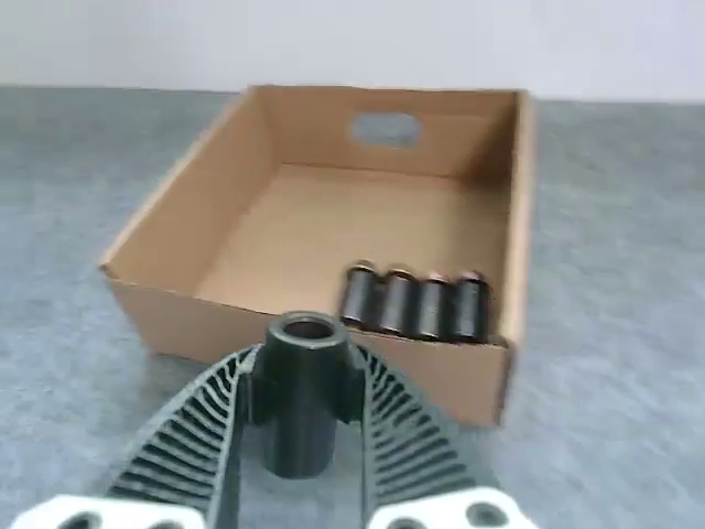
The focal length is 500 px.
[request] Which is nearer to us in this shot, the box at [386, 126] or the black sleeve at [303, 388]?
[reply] The black sleeve, I think.
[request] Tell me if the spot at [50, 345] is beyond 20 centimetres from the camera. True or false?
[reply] true
